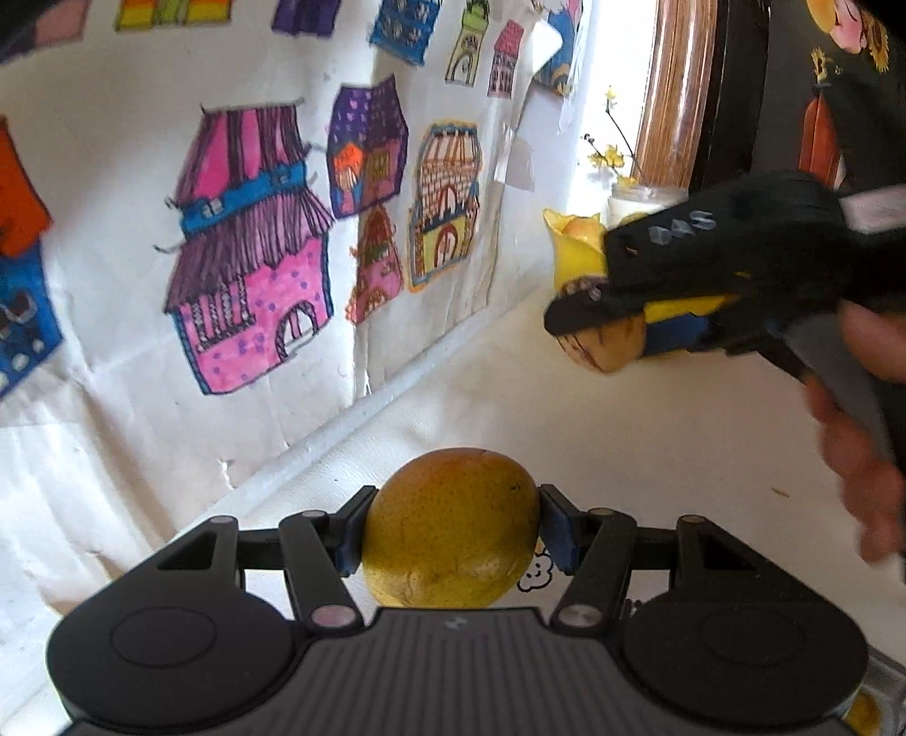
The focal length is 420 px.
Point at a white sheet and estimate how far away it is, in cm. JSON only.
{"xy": [141, 425], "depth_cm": 12.0}
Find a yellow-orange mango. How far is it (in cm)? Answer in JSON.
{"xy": [449, 526], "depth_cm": 10.3}
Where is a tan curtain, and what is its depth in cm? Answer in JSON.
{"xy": [676, 91], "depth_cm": 34.9}
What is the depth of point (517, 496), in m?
0.12
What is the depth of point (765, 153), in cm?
52.0
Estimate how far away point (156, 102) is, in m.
0.08
